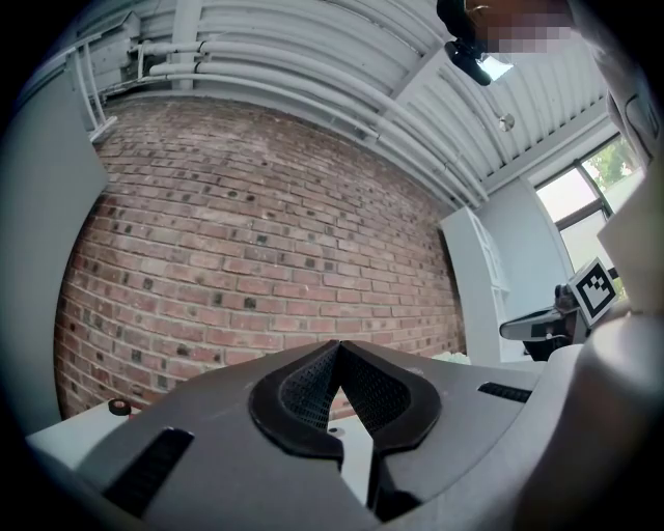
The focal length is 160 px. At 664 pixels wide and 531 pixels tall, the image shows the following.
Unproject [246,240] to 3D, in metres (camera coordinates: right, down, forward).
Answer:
(-0.320, -0.091, 0.515)

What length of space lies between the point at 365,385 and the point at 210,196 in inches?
29.07

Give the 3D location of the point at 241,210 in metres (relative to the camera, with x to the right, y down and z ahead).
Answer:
(-0.365, -0.214, 0.536)

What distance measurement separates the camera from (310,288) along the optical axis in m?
0.569

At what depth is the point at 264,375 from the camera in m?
0.061

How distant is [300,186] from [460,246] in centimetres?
118.2

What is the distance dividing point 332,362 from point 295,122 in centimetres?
138.0

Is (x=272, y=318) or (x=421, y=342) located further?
(x=421, y=342)

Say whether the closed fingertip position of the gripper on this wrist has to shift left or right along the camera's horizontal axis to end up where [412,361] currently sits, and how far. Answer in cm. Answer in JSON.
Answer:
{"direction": "right", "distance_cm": 3.4}

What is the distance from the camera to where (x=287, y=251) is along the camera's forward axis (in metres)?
0.575

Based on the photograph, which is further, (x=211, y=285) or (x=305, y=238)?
(x=305, y=238)

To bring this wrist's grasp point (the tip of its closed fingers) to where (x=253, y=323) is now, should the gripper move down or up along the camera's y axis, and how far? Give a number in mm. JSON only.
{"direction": "down", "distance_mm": 128}

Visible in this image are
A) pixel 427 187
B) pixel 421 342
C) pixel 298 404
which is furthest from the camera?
pixel 427 187

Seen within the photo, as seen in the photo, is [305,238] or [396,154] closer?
[305,238]

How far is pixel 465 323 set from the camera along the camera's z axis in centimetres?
88.8

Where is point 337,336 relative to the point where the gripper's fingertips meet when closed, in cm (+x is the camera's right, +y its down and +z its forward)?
(-0.1, 21.2, 44.5)

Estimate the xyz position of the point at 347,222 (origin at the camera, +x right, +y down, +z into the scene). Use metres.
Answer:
(0.055, -0.212, 0.758)

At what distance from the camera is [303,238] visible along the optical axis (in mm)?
623

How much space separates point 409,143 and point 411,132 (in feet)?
0.398

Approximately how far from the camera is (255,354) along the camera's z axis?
41.6 cm

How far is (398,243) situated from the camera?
0.900m

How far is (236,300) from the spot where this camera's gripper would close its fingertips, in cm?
46.6

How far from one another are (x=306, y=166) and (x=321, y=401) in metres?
0.945

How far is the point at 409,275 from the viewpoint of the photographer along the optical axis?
0.852m

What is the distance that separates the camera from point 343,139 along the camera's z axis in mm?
1070

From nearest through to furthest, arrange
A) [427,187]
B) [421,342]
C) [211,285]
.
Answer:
[211,285]
[421,342]
[427,187]

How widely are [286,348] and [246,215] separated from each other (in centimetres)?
50.6
